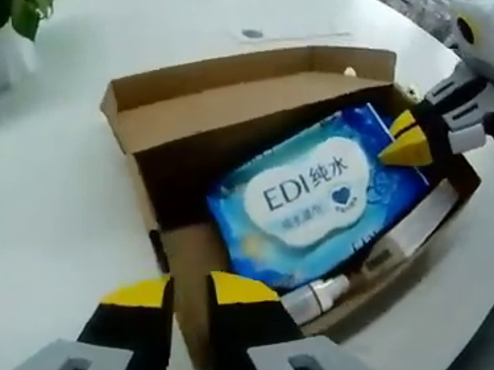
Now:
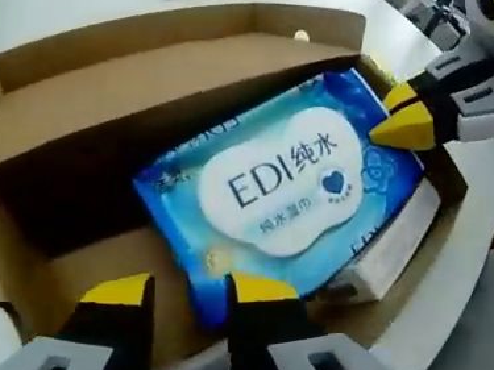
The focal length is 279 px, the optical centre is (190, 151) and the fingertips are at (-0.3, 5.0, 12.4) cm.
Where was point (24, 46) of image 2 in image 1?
[134, 76]
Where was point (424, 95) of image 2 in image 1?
[421, 119]
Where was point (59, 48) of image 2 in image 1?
[162, 79]
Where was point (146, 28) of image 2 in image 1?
[228, 67]
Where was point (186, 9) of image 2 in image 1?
[259, 53]
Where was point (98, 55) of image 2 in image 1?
[190, 87]
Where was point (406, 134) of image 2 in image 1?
[407, 154]
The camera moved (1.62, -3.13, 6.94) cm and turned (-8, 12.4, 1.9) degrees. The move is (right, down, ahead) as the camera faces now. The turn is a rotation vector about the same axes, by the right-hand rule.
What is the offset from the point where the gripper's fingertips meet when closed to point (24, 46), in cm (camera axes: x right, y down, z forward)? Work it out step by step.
Match in image 1: (134, 76)
Lens distortion: too large to triangulate
Estimated depth: about 20.9 cm
Right of the camera: about -15.2 cm
Down from the camera: about -9.6 cm
From the fingertips = (right, down, depth) - fingertips = (-15.2, -9.6, 20.9) - (-0.3, 5.0, 12.4) = (-14.9, -14.6, 8.5) cm
Between the fingers? no
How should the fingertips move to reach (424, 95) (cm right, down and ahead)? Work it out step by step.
Match in image 1: (421, 119)
Lens distortion: too large to triangulate
Estimated depth: about 13.5 cm
Right of the camera: about 15.7 cm
Down from the camera: about -3.8 cm
From the fingertips = (right, down, depth) - fingertips = (15.7, -3.8, 13.5) - (-0.3, 5.0, 12.4) = (16.0, -8.8, 1.1) cm
Between the fingers? no
